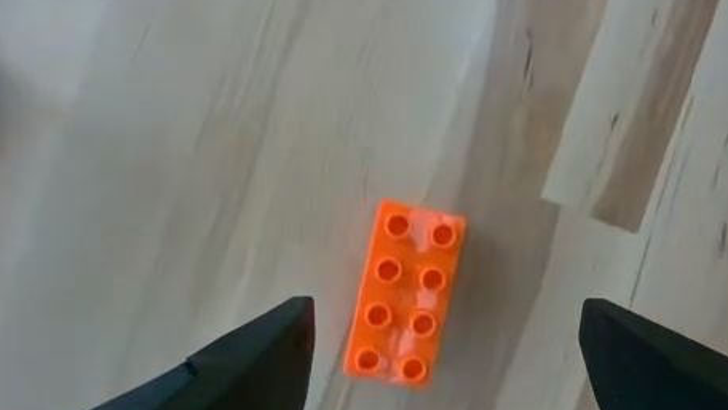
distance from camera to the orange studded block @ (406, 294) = 18.1 cm
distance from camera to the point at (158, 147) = 20.4 cm
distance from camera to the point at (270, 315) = 9.4 cm
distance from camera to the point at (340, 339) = 20.5 cm
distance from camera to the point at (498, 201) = 20.5 cm
